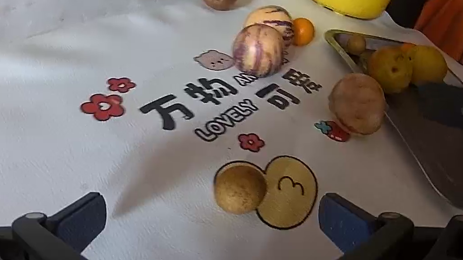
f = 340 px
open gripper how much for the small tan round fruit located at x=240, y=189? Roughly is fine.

3 cm

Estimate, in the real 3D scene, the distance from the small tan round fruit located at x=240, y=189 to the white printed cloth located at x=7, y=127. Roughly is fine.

15 cm

